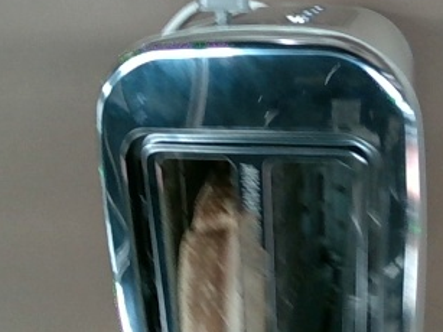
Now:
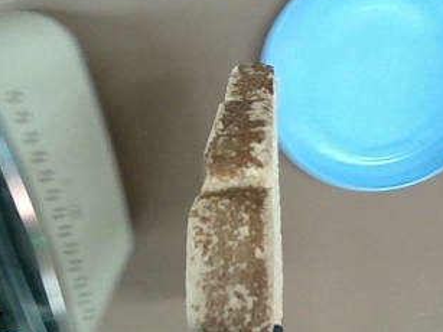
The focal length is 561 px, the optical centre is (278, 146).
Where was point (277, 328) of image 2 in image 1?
on the gripper
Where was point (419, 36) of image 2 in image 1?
out of view
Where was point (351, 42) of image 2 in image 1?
out of view
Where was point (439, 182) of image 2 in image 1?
out of view
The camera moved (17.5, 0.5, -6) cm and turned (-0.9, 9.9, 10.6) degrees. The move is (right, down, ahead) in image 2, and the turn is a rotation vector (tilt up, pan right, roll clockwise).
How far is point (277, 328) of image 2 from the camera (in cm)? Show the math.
Match in image 1: it moves with the camera, so can't triangulate
Depth: about 15.7 cm
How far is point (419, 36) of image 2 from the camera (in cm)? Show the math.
Match in image 1: out of view, so can't triangulate
Depth: about 46.9 cm
